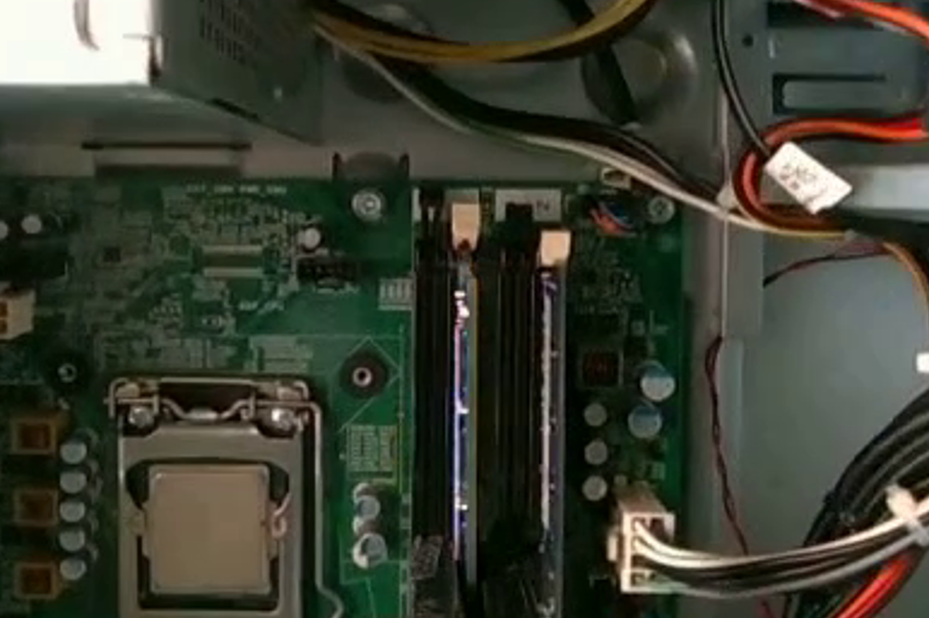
- the square silver processor @ (210, 508) real width: 3 cm
